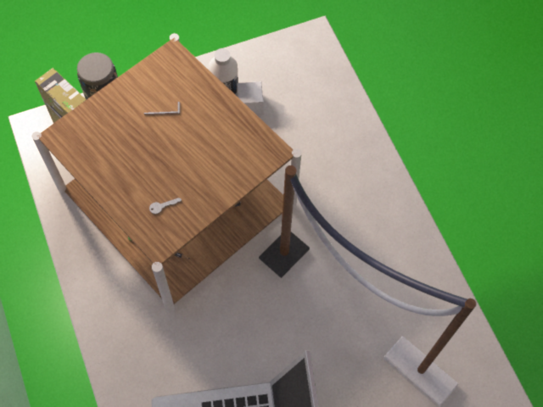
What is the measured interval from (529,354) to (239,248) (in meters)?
1.143

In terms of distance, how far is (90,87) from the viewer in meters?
1.517

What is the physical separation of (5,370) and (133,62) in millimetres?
1097

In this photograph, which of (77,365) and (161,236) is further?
(77,365)

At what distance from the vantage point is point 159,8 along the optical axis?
2753 mm

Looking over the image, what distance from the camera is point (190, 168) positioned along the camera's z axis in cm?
133.2

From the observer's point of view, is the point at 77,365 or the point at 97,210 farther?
the point at 77,365

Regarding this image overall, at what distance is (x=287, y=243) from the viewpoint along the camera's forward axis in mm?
1422

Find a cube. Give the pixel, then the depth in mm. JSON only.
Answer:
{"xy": [251, 96], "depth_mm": 1576}

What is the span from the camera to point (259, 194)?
153.1cm

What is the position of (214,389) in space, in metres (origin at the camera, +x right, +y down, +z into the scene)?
(-0.096, 0.313, 1.370)

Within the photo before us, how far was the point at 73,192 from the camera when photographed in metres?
1.527

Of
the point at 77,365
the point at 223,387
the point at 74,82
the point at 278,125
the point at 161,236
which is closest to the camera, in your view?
the point at 161,236

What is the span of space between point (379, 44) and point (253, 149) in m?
1.476

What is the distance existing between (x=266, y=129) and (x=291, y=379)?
0.411 m

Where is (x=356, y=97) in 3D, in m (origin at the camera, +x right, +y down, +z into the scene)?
(0.171, -0.212, 1.635)

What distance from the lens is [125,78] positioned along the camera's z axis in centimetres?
140.4

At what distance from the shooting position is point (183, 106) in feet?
4.534
